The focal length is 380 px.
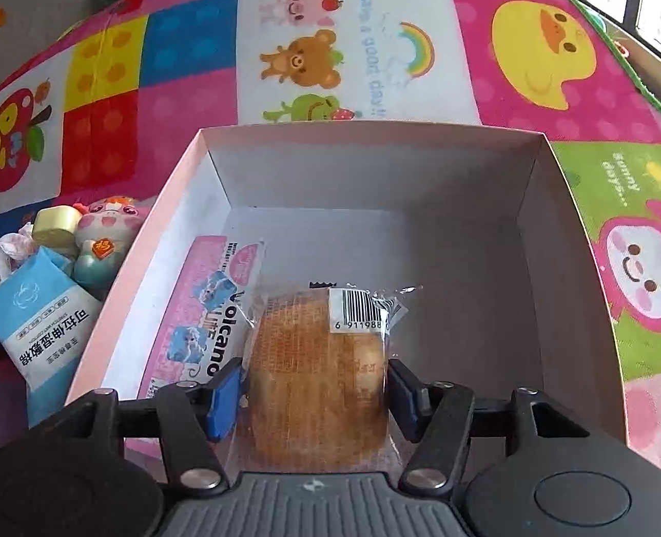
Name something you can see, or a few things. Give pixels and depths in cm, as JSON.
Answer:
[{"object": "wrapped bun", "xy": [317, 370], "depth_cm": 12.3}, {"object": "pink box", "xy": [369, 171], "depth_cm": 21.3}]

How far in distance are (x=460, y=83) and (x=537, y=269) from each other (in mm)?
183

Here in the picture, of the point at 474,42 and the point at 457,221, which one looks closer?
the point at 457,221

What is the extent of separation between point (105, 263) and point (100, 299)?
0.020 m

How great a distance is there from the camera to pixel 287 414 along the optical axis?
0.117 meters

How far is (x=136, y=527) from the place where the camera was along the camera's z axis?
40mm

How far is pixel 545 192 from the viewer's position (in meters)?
0.174

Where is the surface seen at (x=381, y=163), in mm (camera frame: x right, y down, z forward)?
(29, -59, 208)

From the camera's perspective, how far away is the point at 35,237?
195mm

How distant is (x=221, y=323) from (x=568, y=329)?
0.159 meters

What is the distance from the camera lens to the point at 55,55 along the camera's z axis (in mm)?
318

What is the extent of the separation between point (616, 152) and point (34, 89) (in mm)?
604

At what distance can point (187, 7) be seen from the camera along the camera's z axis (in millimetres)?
300

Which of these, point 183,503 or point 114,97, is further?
point 114,97

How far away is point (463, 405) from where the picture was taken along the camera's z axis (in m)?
0.083

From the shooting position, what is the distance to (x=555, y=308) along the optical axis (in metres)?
0.159

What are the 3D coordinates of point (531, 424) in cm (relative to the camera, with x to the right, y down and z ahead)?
(4.4, 3.4, 7.0)

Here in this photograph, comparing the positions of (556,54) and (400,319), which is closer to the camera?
(400,319)
